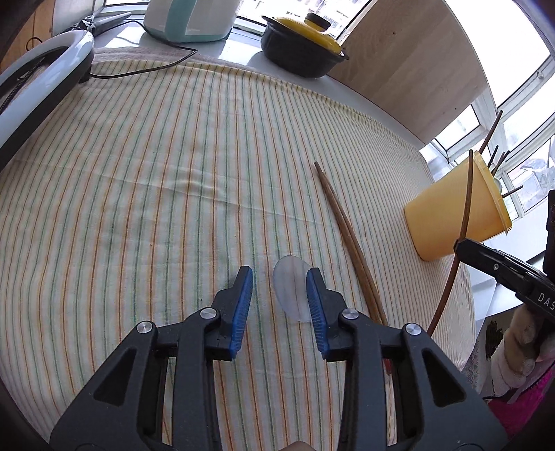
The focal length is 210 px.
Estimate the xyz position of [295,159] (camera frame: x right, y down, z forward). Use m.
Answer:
(0.017, -0.057, 0.199)

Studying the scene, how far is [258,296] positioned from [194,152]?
0.11 meters

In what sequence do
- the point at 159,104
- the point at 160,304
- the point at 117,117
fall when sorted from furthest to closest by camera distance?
1. the point at 159,104
2. the point at 117,117
3. the point at 160,304

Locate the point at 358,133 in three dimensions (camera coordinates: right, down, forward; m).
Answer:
(0.127, -0.137, 0.305)

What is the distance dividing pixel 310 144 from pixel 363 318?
0.19m

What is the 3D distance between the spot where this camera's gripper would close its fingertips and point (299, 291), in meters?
0.02

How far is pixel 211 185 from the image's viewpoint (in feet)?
0.47

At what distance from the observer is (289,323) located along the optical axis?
12.8 cm

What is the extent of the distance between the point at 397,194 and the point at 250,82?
10.09 inches

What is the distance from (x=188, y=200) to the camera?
0.430ft

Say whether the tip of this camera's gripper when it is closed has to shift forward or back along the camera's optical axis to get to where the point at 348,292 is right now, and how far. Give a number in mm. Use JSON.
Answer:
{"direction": "forward", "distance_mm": 30}

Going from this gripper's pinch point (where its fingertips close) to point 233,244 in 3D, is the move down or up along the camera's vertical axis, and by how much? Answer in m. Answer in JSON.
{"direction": "up", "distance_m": 0.019}

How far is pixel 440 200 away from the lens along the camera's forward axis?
0.21m

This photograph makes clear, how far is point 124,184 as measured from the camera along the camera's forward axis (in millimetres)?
111

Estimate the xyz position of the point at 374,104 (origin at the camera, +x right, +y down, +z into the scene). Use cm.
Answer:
(27.0, -32.5, 49.7)

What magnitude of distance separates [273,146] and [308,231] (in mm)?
86

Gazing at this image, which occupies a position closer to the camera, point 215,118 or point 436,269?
point 215,118

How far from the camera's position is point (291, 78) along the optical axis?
12.00 inches

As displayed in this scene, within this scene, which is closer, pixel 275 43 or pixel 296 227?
pixel 296 227

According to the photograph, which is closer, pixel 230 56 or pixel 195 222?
pixel 195 222

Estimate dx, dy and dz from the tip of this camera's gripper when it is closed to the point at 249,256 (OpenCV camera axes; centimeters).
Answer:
(-1.8, -1.1, 0.5)

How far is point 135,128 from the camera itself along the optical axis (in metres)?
0.13

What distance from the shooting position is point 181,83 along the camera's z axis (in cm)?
17.4

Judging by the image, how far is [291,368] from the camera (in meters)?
0.11

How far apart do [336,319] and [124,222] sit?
0.405 ft

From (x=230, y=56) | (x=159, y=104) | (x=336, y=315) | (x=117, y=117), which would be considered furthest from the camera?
(x=230, y=56)

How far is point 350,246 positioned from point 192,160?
0.15 metres
